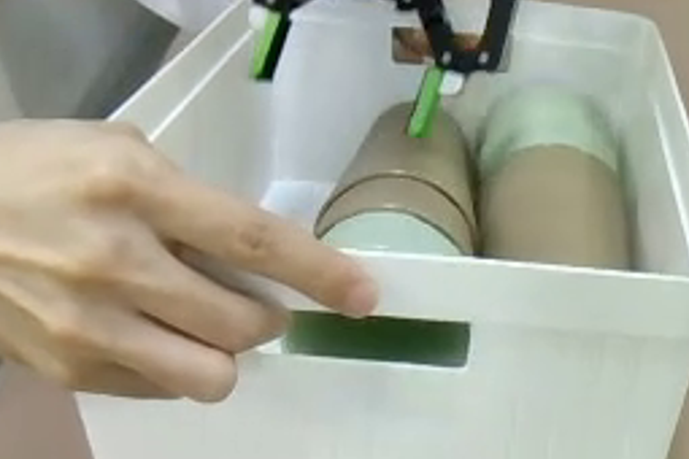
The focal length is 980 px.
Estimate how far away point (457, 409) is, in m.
0.36
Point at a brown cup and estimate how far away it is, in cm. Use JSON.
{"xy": [555, 198], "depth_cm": 48.0}
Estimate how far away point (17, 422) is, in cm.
58.9
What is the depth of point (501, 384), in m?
0.35
